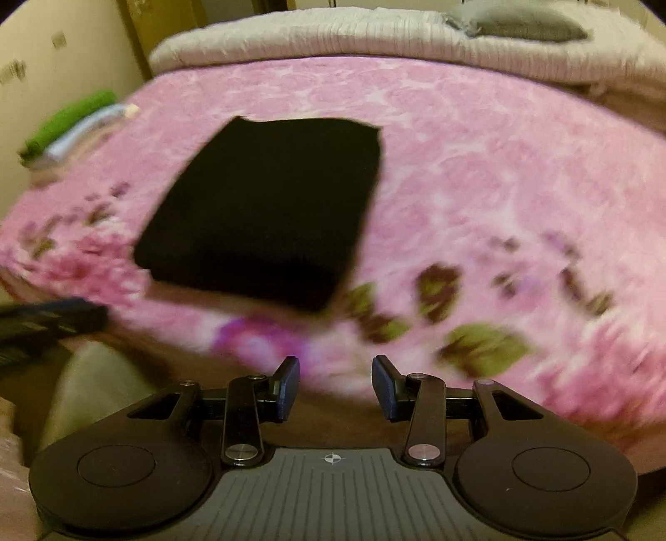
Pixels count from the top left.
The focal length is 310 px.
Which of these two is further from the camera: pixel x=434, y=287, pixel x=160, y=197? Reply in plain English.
Pixel x=160, y=197 is further away.
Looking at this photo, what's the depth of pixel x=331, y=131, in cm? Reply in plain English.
Close to 33.5 cm.
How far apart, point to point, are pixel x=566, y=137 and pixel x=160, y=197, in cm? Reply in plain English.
Roughly 70.6 cm.
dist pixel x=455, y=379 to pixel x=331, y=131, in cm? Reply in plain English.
I get 29.5 cm.
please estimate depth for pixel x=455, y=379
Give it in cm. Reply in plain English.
I'd estimate 21.1 cm.
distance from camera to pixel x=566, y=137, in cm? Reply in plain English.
The camera is 41.7 cm from pixel x=566, y=137.
